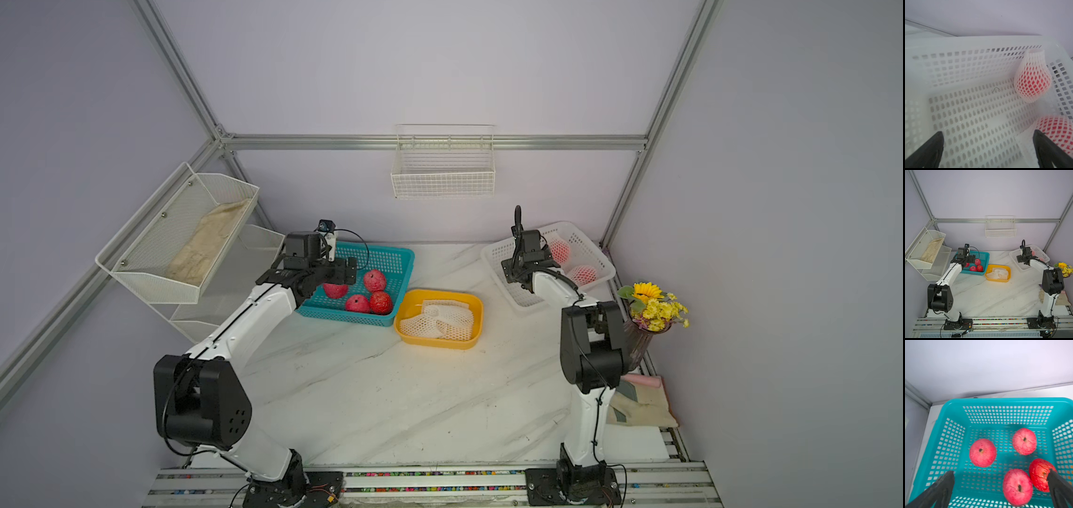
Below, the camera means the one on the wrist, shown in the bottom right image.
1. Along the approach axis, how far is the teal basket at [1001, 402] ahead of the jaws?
0.184 meters
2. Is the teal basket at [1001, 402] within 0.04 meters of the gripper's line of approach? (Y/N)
Y
